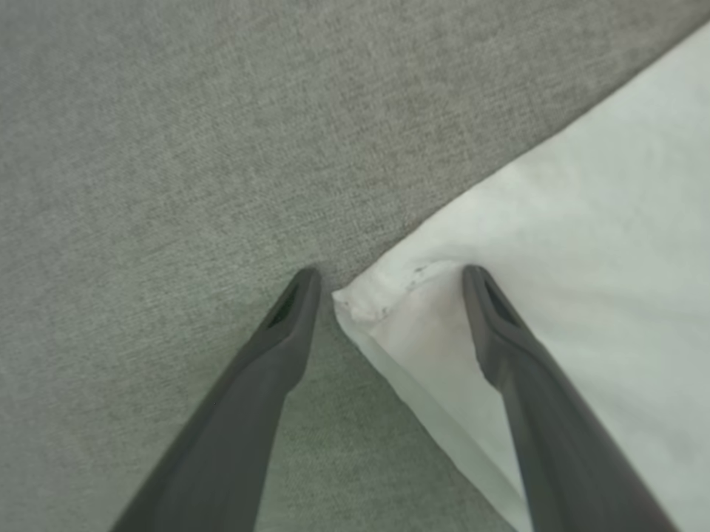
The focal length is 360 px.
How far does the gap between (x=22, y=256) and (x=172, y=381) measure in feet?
0.23

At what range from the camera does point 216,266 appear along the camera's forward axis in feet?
0.39

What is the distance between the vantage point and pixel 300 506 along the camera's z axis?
0.13 metres

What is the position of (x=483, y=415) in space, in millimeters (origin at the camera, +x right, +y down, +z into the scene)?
(40, 46, 110)

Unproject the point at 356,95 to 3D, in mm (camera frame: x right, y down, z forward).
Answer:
(1, -49, 102)

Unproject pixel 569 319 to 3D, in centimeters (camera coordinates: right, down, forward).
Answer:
(6.3, 1.6, 10.3)

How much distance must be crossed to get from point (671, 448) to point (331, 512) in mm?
110

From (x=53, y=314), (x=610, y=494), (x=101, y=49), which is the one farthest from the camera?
(x=53, y=314)

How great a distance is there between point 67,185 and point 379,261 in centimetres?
10.8

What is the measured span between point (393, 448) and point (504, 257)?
0.07m

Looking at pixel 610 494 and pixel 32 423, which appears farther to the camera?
pixel 32 423

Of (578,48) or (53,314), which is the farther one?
(53,314)

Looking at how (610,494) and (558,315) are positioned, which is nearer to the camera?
(610,494)

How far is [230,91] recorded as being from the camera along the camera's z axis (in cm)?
10.8

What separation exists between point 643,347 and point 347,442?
96 millimetres

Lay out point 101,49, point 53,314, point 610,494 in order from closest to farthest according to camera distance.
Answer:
point 610,494, point 101,49, point 53,314

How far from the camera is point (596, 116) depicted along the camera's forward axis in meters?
0.09

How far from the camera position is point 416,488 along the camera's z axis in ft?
0.39

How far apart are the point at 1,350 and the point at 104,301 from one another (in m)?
0.05

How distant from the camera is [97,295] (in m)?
0.13

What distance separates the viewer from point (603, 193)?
9.5 cm

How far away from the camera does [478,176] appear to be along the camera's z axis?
0.329 feet

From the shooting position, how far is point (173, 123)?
11.3 centimetres
